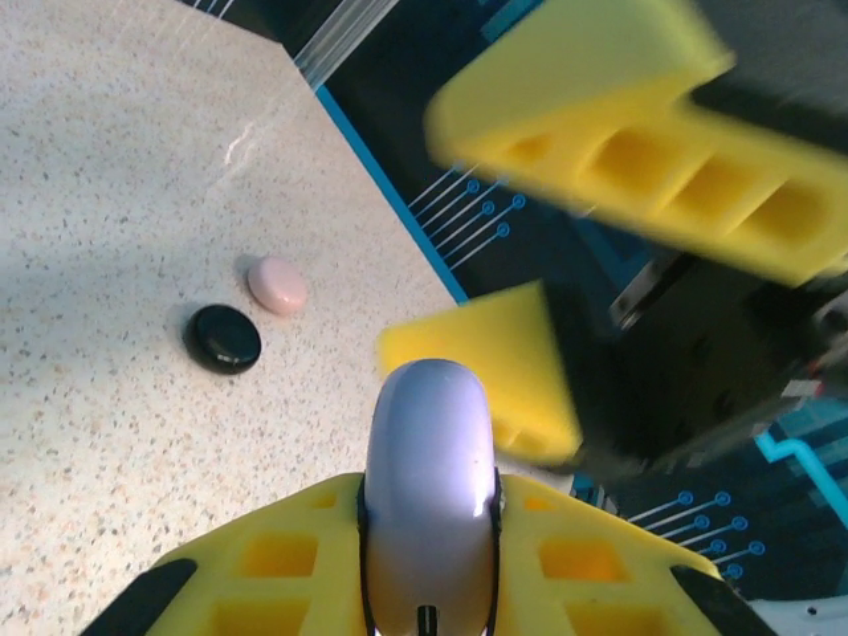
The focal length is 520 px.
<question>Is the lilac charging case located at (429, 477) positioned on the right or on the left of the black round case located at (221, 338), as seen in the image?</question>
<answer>right</answer>
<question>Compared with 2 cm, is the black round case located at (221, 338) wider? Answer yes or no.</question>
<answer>Yes</answer>
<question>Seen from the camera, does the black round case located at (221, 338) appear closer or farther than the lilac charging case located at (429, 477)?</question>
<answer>farther</answer>
